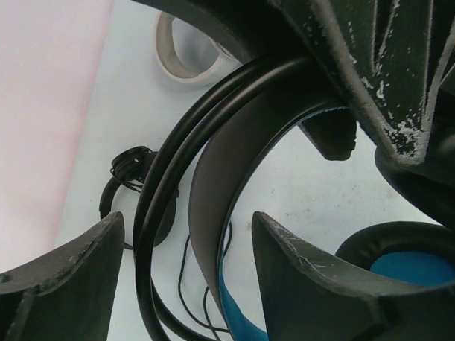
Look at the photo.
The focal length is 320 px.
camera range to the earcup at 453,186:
0.138 m
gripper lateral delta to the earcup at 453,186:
right 0.115 m
